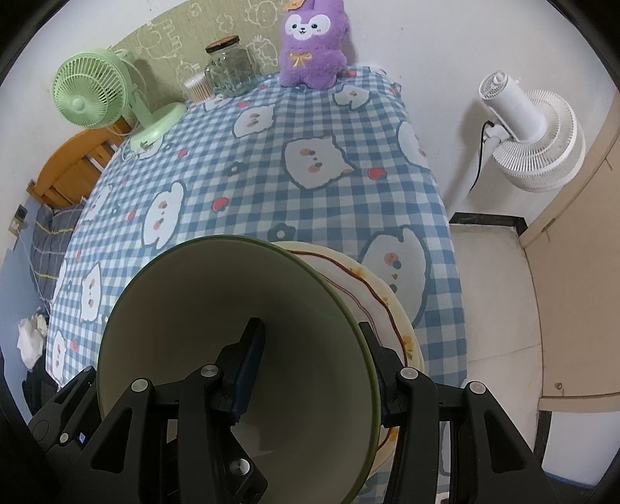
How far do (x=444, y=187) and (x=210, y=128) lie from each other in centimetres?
79.9

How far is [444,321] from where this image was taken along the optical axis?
7.27 inches

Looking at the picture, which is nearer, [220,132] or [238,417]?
[238,417]

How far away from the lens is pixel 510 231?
920 mm

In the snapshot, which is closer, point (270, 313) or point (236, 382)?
point (236, 382)

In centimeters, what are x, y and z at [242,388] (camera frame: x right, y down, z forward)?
(-2.3, 4.3, 7.3)

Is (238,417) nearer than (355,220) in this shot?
Yes

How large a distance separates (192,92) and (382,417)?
2.035 ft

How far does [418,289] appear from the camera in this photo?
0.200 meters

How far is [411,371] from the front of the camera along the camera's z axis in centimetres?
7.3

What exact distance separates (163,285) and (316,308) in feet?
0.251

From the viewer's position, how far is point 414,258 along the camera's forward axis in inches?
8.33

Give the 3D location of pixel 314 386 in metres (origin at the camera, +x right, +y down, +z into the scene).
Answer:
(0.003, 0.054, 0.097)

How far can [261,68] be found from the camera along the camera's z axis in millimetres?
410

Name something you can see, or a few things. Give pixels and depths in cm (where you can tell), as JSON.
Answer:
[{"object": "cream plate", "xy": [372, 287], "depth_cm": 15.5}, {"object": "white floor fan", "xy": [531, 132]}]

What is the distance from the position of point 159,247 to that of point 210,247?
233 mm

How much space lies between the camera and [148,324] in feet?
0.333

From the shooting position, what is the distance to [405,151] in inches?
10.38
